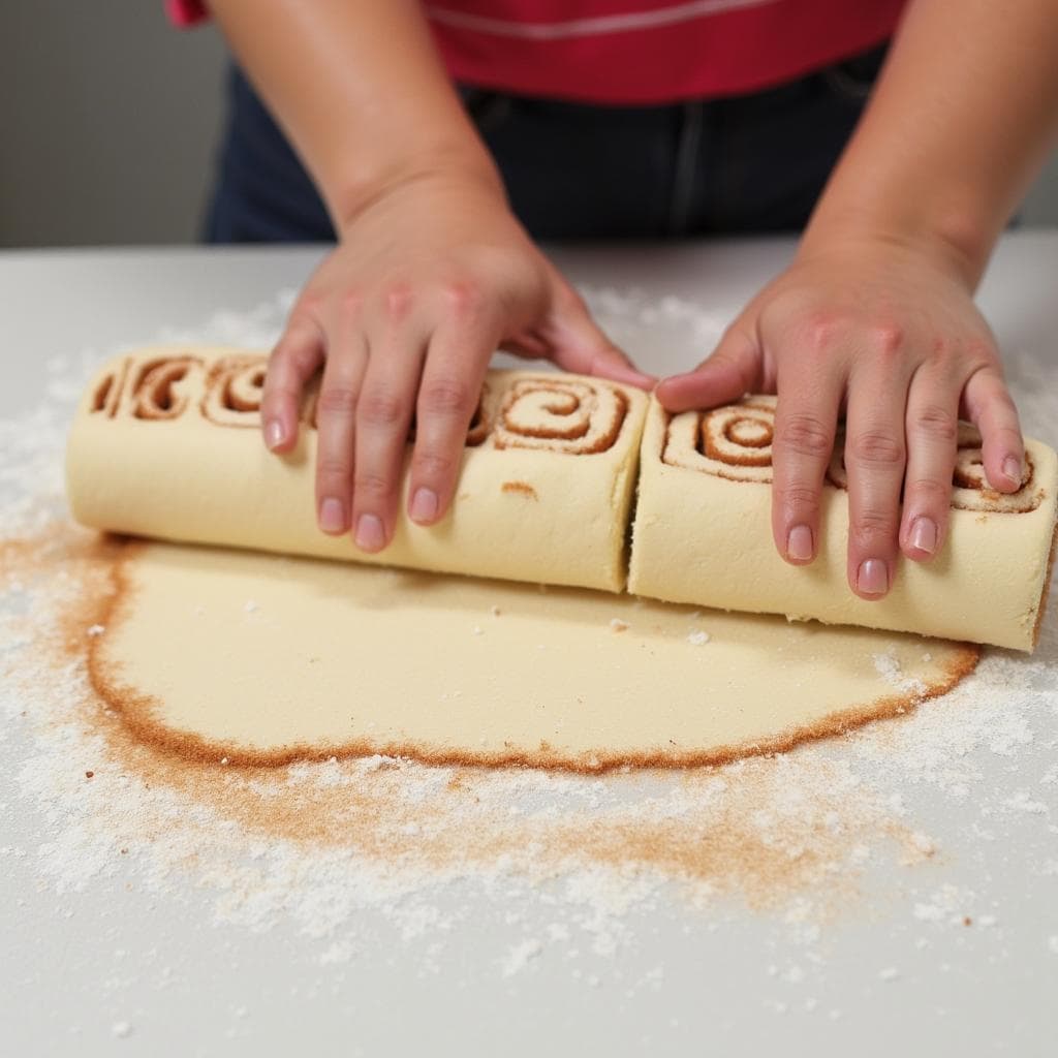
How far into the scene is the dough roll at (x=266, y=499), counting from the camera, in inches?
31.3
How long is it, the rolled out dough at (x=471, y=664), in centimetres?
32.5
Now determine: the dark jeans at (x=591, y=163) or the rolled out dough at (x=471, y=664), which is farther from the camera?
dark jeans
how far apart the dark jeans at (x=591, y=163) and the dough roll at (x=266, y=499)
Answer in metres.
0.292
